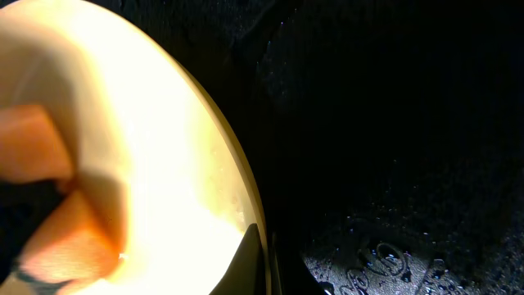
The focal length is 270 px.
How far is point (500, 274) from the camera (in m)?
0.08
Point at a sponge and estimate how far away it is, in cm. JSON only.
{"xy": [57, 221], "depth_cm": 12.3}
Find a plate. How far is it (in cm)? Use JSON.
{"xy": [164, 139], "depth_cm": 11.2}
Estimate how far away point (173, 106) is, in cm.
10.8
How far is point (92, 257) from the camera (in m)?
0.12
